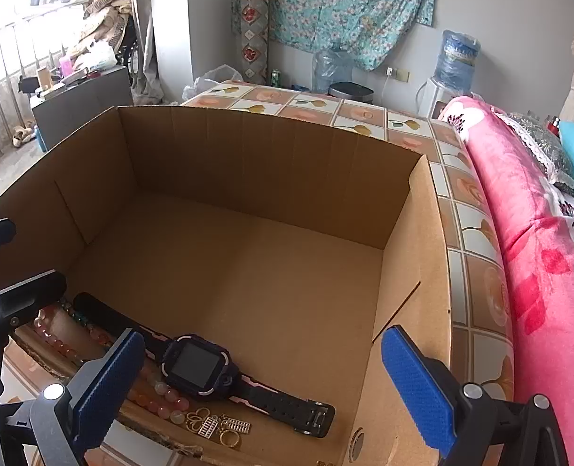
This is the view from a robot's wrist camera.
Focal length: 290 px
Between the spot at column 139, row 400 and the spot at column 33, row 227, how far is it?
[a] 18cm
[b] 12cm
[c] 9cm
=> [a] 18cm
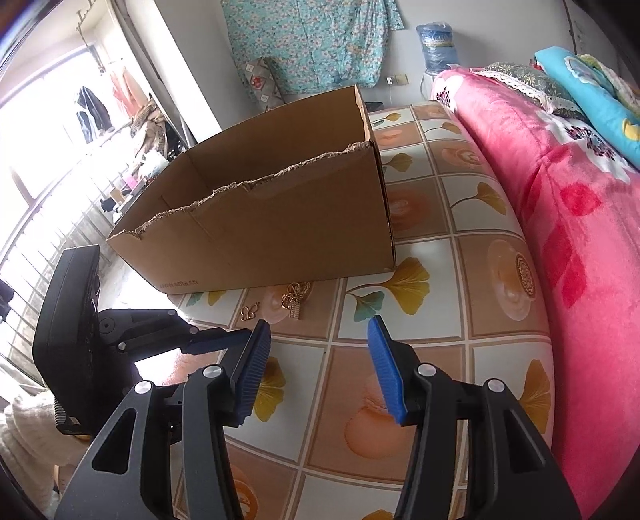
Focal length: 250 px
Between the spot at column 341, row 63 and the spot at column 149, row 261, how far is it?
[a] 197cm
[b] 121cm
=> [a] 197cm
